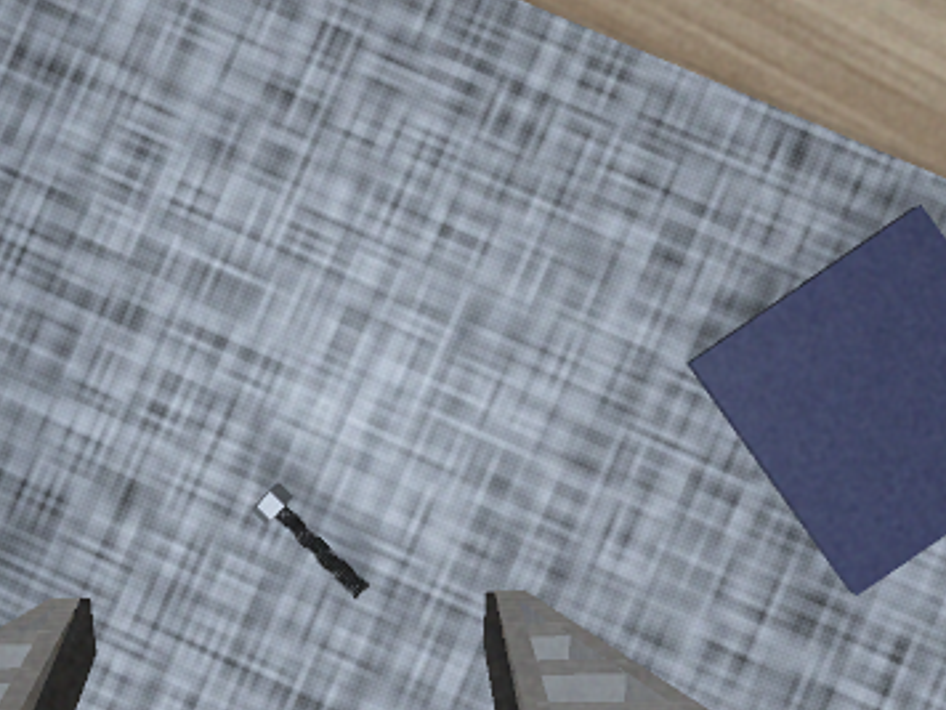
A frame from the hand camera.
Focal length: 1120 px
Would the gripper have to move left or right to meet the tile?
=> right
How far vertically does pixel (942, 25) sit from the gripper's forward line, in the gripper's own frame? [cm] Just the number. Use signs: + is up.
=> 6.9
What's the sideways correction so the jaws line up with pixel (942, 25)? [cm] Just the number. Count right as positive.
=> 14.5
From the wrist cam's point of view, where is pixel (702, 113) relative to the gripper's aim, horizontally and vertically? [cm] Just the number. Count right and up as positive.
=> [8.9, 5.0]
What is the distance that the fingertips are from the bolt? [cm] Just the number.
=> 10.4
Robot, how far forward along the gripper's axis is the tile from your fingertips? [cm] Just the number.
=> 10.2
